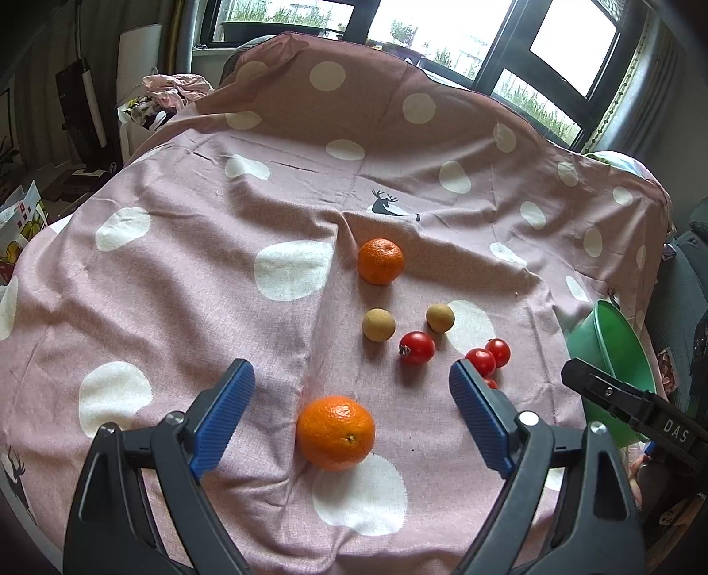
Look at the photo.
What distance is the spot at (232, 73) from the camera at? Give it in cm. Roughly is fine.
36cm.
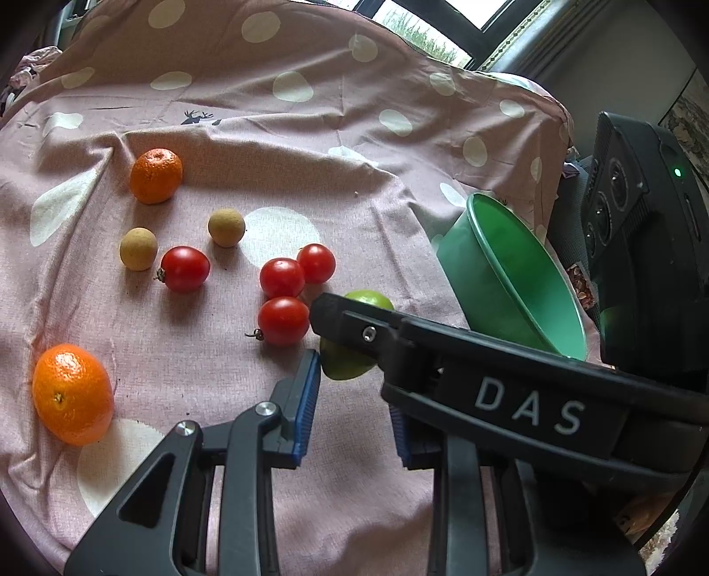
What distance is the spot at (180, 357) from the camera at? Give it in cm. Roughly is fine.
12cm.
